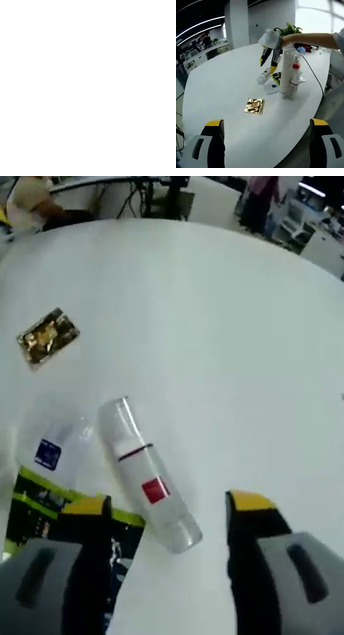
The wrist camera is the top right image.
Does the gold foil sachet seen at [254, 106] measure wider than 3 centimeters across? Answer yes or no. yes
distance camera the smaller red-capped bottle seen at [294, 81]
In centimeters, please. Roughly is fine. The camera is 23 centimeters from the smaller red-capped bottle seen at [294, 81].
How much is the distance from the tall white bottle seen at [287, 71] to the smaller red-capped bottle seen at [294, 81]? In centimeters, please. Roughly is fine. My estimate is 4 centimeters.
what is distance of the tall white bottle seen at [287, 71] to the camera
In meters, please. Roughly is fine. Close to 0.21 meters.
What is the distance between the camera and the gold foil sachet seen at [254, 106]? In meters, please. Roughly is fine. Its depth is about 0.27 meters.
